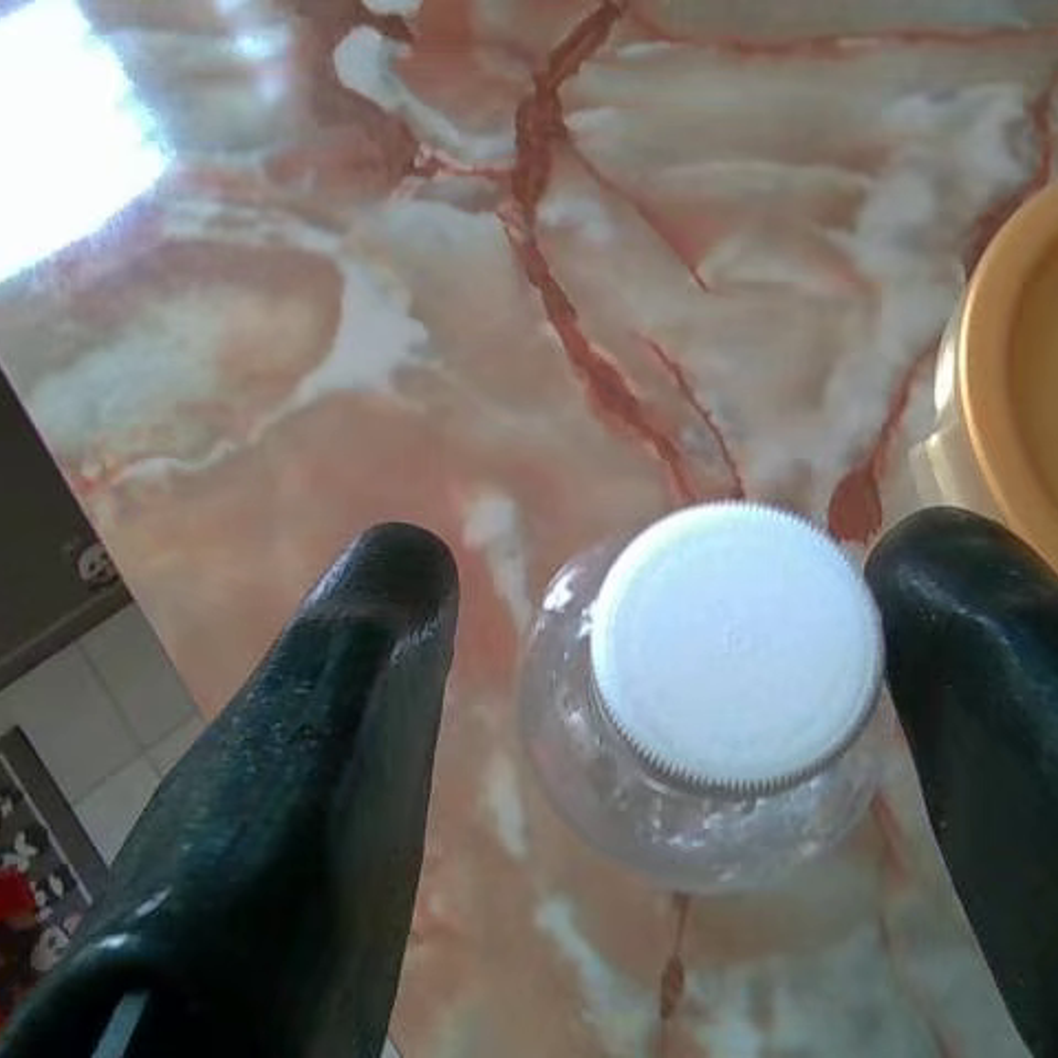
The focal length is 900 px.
**Question:** depth from camera for the white cap
Give it in m.
**Answer:** 0.083 m

**Question:** depth from camera for the bottle
Give it in m.
**Answer:** 0.082 m

**Question:** How much jaw opening does the white cap require in m?
**Answer:** 0.026 m

